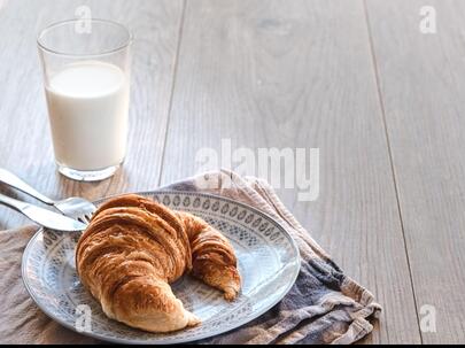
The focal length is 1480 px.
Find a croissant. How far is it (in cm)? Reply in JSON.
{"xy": [150, 262], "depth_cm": 106.9}
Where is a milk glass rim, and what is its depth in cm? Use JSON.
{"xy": [79, 54], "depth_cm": 126.8}
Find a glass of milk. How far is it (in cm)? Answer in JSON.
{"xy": [86, 94], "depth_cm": 126.4}
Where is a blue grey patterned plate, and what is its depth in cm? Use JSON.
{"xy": [201, 299], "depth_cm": 109.5}
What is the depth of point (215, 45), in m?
1.53
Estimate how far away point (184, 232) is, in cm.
111.1
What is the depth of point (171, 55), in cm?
149.8
